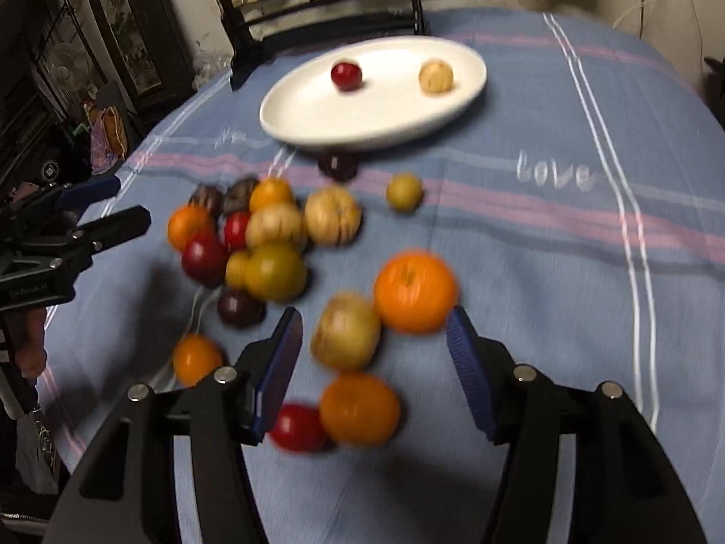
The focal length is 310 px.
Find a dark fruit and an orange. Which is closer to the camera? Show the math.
Dark fruit: at (239, 309), depth ≈ 18.6 cm
Orange: at (414, 288), depth ≈ 15.4 cm
Compare the depths: 15.4 < 18.6
Closer: orange
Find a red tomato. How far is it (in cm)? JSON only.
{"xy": [298, 429], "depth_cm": 12.9}
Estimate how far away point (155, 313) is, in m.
0.218
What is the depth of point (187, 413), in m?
0.062
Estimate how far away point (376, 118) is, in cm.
30.8
